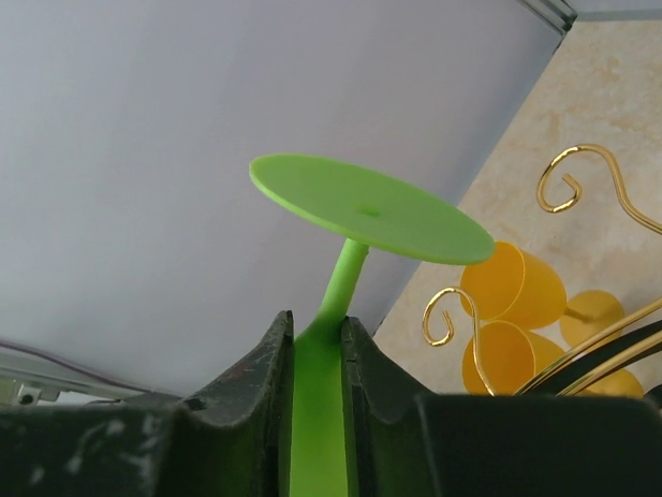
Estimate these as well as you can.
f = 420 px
Question: Estimate depth: the point at (x=106, y=347). Answer in cm.
Answer: 86.2 cm

Question: Estimate, in the real 3D scene, the distance from the point at (x=199, y=135) to the point at (x=506, y=156). Answer in cm.
Answer: 51.5 cm

Question: How far back from the lens is the point at (x=199, y=135) (cm)?
Answer: 69.9 cm

Question: Which of the point at (x=395, y=207) or the point at (x=162, y=238) is the shorter distance from the camera?
Answer: the point at (x=395, y=207)

Question: Camera-to-point at (x=199, y=229) range (cm)?
Answer: 77.1 cm

Question: What's the depth to the point at (x=321, y=472) (cm)?
Answer: 11.5 cm

Question: Say the depth of the point at (x=506, y=156). Answer in cm.
Answer: 70.3 cm

